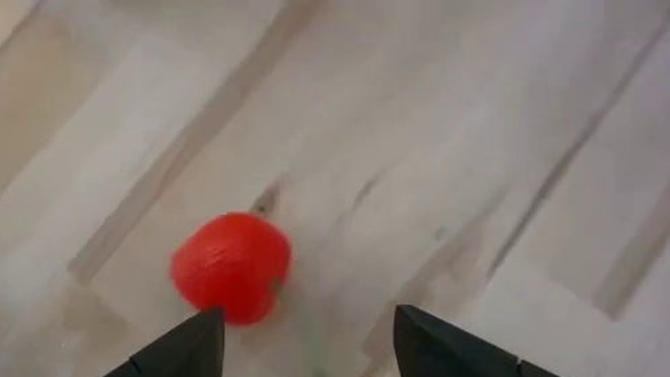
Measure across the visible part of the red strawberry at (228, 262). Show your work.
True size ≈ 3.6 cm
Endpoints: (185, 242), (278, 287)
Apparent size = √((278 − 185)² + (287 − 242)²) = 103 px
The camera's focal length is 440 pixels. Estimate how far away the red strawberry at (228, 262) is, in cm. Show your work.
Depth = focal length × true size / apparent size = 440 × 3.6 / 103 = 15.4 cm
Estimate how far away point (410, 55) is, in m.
0.180
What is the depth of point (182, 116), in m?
0.183
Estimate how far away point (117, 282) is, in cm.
17.1
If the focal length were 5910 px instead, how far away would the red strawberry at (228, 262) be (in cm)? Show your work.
Depth = focal length × true size / apparent size = 5910 × 3.6 / 103 = 206.6 cm
